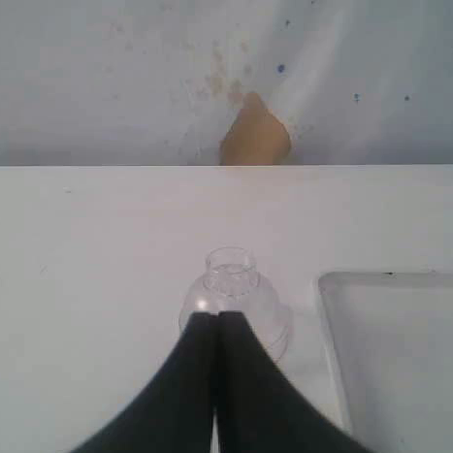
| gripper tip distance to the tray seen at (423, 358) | 313 mm |
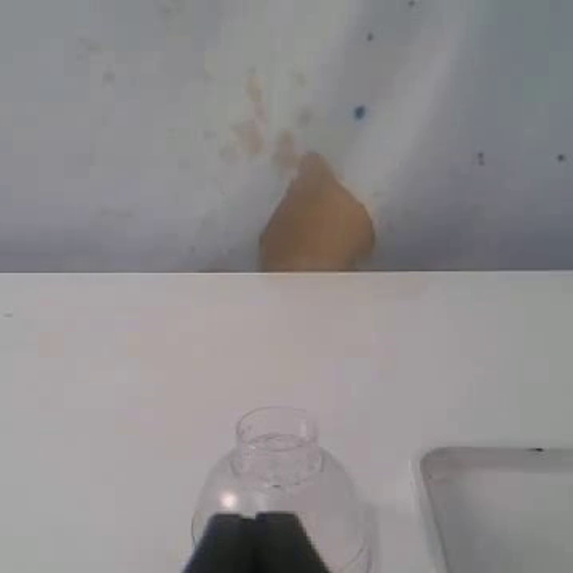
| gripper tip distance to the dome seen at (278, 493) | 247 mm |
